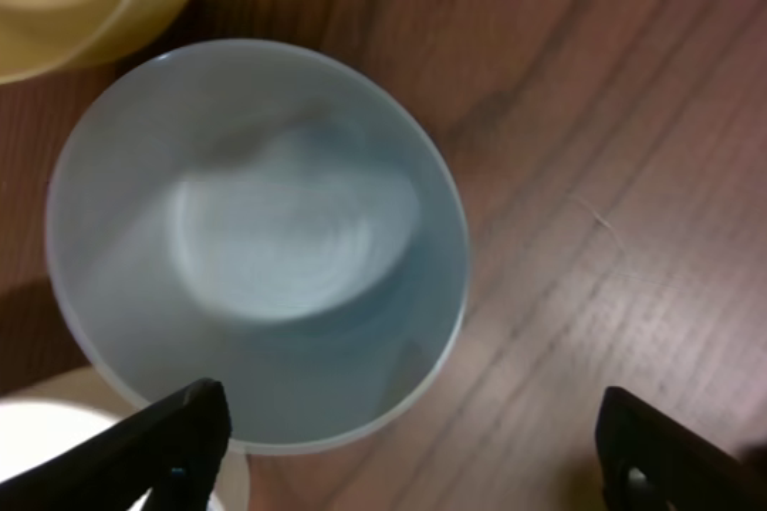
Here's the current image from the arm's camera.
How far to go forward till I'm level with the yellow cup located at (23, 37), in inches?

3.8 inches.

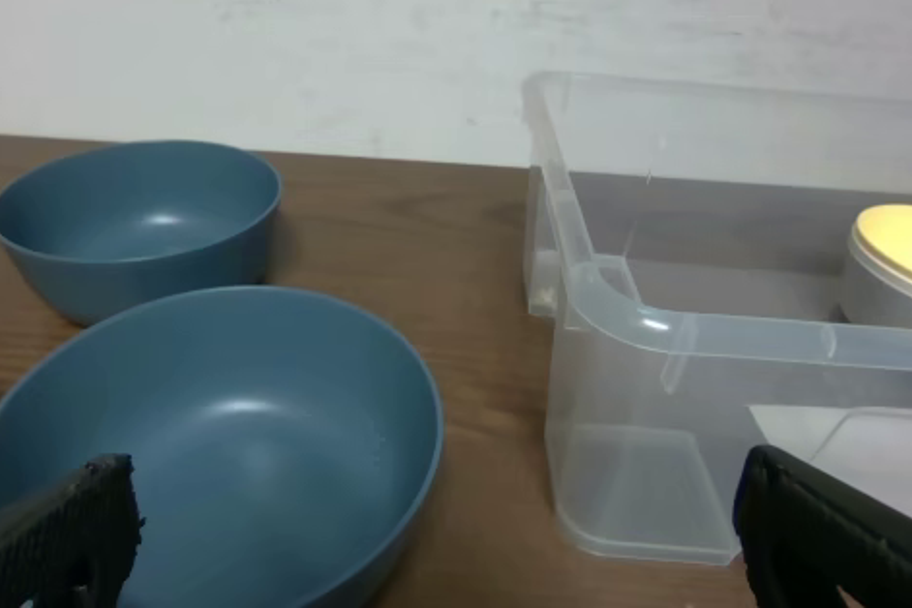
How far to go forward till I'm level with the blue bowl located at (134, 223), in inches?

14.0 inches.

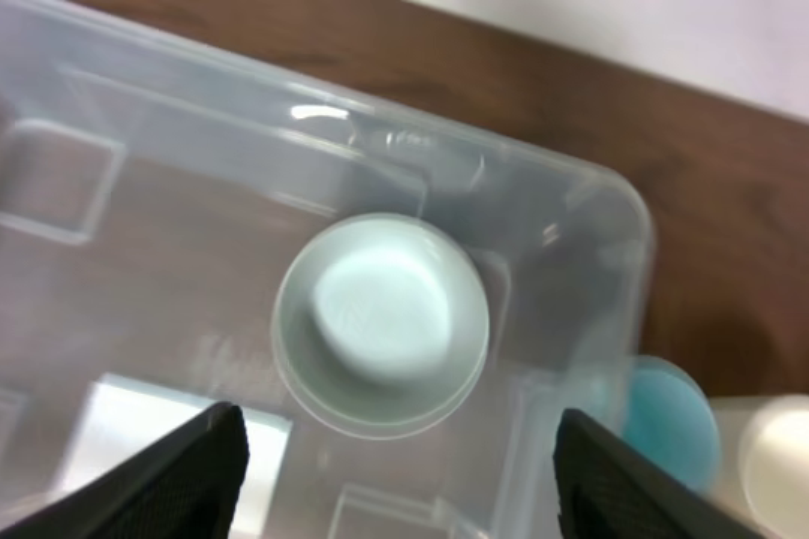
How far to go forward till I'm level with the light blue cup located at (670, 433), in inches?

5.1 inches.

